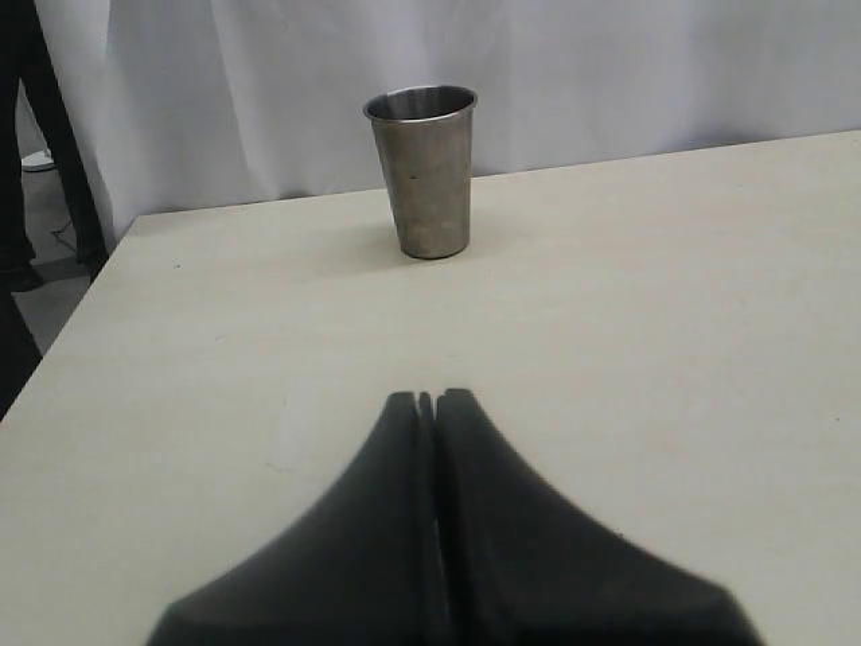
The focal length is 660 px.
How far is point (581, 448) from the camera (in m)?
0.353
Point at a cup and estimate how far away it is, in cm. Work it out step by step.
Location: (424, 167)
Edges: (419, 86), (419, 259)
Size in pixels = 259 - 86 = 173 px
Actual size ~ 13.7 cm
Depth = focal length * actual size / size in pixels = 660 * 13.7 / 173 = 52.3 cm
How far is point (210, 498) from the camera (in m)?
0.342
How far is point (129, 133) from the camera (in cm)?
62.0
